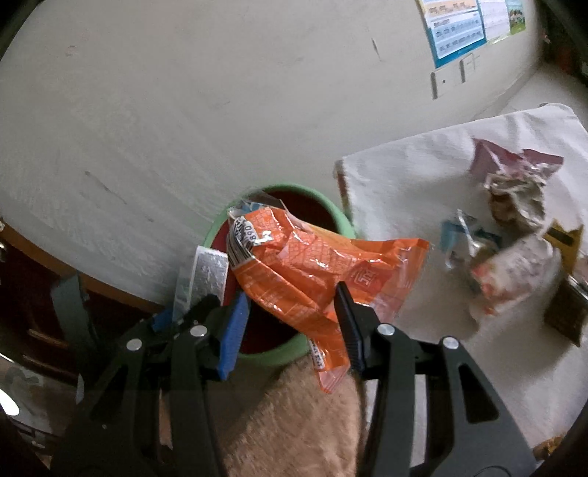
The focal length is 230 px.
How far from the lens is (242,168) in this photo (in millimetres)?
420

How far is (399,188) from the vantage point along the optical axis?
0.832ft

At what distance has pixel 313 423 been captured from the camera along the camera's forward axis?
0.144 metres

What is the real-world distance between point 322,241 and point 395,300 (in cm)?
6.5

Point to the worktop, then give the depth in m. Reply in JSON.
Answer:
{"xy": [404, 176], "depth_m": 0.257}

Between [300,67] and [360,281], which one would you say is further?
[300,67]

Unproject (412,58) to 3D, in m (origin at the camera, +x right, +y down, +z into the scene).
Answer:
(0.282, -0.405, 0.360)

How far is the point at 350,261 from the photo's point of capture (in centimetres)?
12.4

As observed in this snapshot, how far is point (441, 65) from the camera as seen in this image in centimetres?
38.6

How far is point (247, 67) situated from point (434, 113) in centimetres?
54.0

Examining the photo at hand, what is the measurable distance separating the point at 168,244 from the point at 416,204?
49.2cm

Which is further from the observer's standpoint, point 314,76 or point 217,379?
point 314,76

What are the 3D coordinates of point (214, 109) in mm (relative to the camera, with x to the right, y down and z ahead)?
(-128, -200, 320)

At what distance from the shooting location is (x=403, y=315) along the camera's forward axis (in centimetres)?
18.9

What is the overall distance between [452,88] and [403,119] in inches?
9.84

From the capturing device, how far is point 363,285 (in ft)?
0.414

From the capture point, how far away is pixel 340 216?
0.242 meters

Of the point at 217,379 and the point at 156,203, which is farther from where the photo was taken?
the point at 156,203
